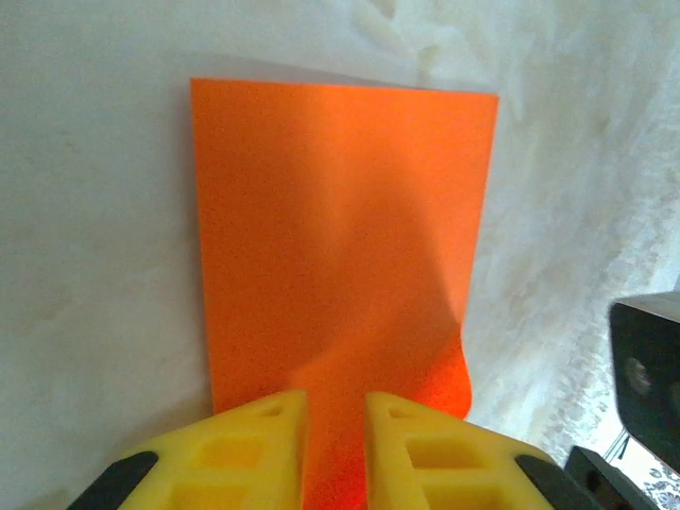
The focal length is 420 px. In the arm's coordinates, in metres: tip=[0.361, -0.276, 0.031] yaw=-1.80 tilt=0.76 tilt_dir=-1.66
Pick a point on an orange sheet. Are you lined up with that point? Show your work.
Orange sheet: pixel (341, 193)
Going straight down, the gripper lands at: (297, 382)
Gap right in the picture ≈ 0.013 m
Gap up in the picture ≈ 0.046 m
Picture right, in the arm's axes = (cos(yaw), sin(yaw)) = (cos(-1.80), sin(-1.80)) = (-0.227, -0.974)
Picture up, in the arm's axes = (-sin(yaw), cos(yaw)) = (0.974, -0.227)
Move = gap right × picture right + gap up × picture up = 0.013 × (-0.227, -0.974) + 0.046 × (0.974, -0.227) = (0.042, -0.023) m
Target = tip + move = (0.361, -0.276) + (0.042, -0.023) = (0.403, -0.299) m
Distance to move = √(0.042² + (-0.023)²) = 0.048 m
Lined up (within 0.02 m)? 0.048 ≥ 0.02, so no
